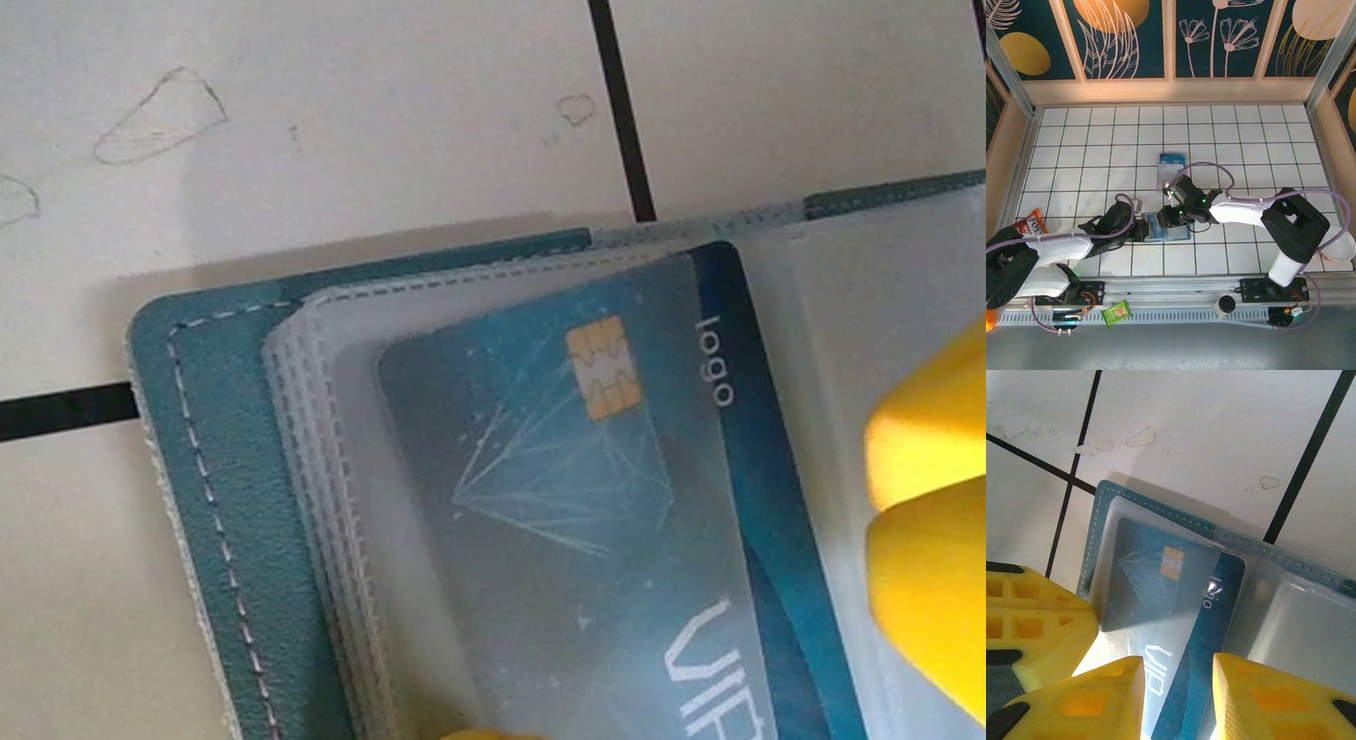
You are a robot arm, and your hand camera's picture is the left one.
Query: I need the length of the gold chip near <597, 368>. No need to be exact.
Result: 11 mm
